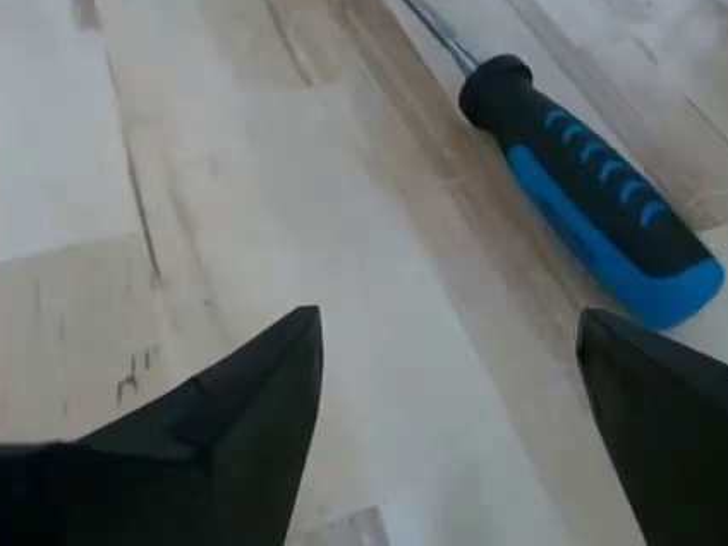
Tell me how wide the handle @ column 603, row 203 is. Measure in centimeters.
About 3.3 cm across.

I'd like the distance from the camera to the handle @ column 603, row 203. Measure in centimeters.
I'd say 18.2 cm.

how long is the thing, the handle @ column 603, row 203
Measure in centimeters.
I'd guess 12.3 cm.

